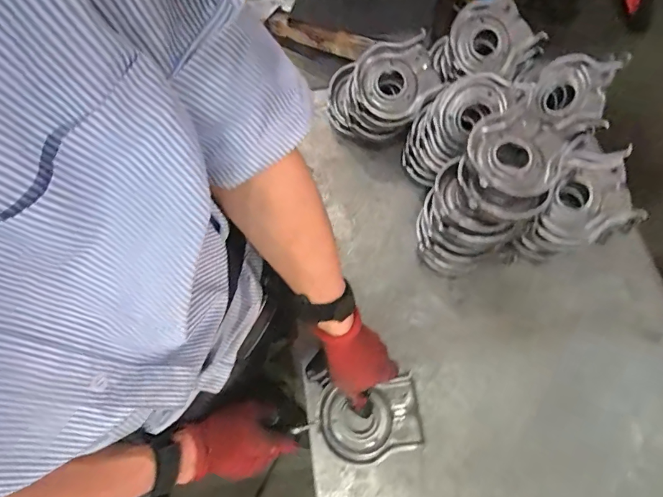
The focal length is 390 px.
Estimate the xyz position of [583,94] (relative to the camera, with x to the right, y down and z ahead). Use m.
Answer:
(0.340, -0.208, 0.534)

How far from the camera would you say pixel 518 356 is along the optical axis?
0.515 meters

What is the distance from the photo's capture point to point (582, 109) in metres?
0.549

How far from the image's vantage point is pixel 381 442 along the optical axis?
18.56 inches

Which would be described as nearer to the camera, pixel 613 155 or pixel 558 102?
pixel 613 155

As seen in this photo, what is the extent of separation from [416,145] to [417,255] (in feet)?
0.510

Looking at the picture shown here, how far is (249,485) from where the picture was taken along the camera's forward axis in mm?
1120

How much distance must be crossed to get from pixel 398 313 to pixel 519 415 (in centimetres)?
19.1

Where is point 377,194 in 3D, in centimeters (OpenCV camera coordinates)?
(7.1, -8.4, 60.9)

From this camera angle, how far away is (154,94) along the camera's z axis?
0.885 feet

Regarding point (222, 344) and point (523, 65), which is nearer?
point (222, 344)

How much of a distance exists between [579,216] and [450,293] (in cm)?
18.6

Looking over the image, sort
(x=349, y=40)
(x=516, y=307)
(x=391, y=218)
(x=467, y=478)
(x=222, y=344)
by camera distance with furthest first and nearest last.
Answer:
(x=349, y=40) → (x=391, y=218) → (x=516, y=307) → (x=467, y=478) → (x=222, y=344)

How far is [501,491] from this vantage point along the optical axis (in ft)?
1.509

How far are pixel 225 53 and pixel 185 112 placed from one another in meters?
0.051

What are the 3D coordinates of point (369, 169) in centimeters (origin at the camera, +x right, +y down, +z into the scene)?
(6.0, -12.5, 62.5)

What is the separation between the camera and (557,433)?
0.480 metres

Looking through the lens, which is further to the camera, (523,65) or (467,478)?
(523,65)

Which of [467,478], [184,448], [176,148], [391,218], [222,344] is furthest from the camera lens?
[391,218]

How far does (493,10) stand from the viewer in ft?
1.818

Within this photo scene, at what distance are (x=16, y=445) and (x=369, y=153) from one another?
0.548 meters

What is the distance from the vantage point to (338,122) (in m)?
0.622

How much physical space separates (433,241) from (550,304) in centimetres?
19.1
